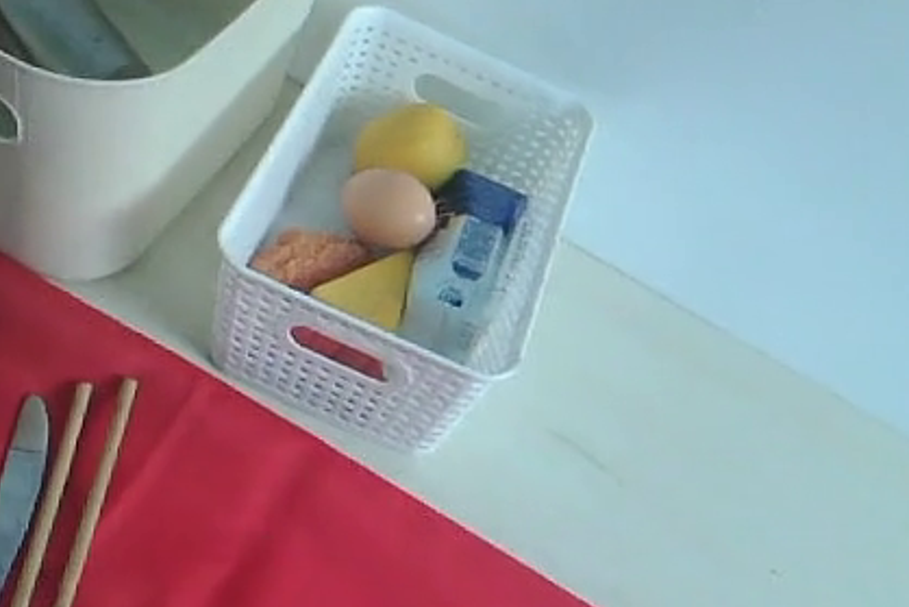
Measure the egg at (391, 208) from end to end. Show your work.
Physical span ~ 4.9 cm
Endpoints: (342, 208), (433, 208)
Apparent span = 433 - 342 = 91 px
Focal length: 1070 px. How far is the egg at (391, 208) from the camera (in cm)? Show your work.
Depth = focal length * physical span / apparent span = 1070 * 4.9 / 91 = 57.6 cm
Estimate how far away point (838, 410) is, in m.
0.641
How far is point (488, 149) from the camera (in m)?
0.628
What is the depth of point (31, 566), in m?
0.454
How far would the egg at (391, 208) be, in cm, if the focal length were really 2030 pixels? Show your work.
Depth = focal length * physical span / apparent span = 2030 * 4.9 / 91 = 109.3 cm
